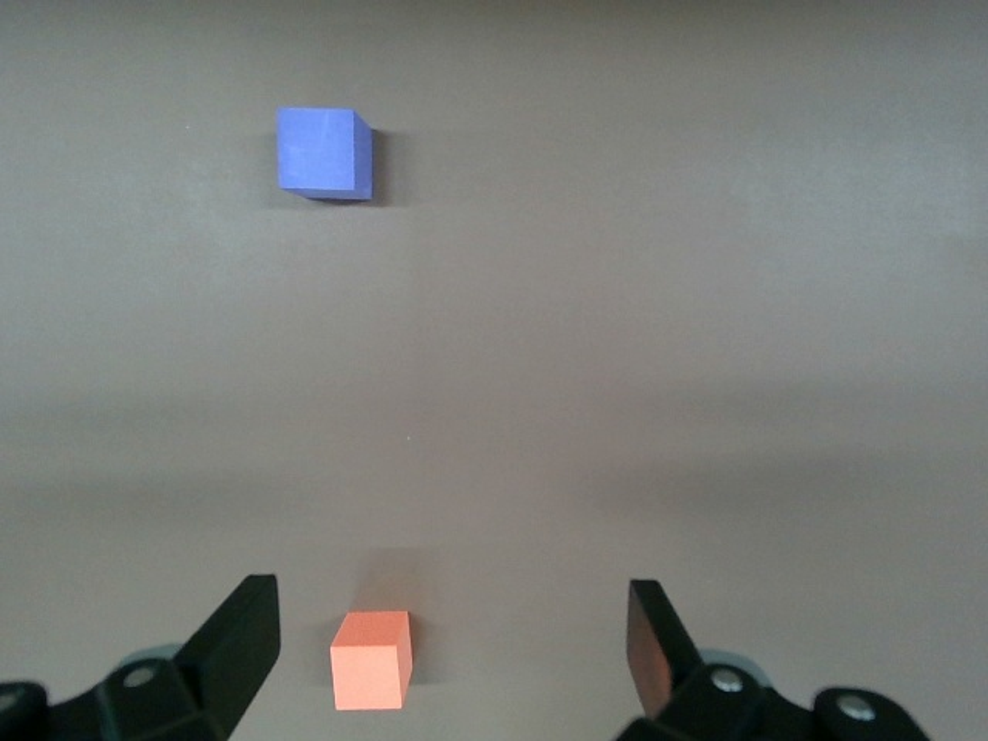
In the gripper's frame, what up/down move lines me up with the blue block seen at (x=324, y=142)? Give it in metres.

up by 0.200

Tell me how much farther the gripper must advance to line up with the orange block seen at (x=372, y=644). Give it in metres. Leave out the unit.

0.355

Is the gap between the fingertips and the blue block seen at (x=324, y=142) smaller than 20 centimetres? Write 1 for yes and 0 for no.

0

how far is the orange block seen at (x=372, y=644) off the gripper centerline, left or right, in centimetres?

left by 10.0

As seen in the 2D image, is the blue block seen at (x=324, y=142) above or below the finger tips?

above

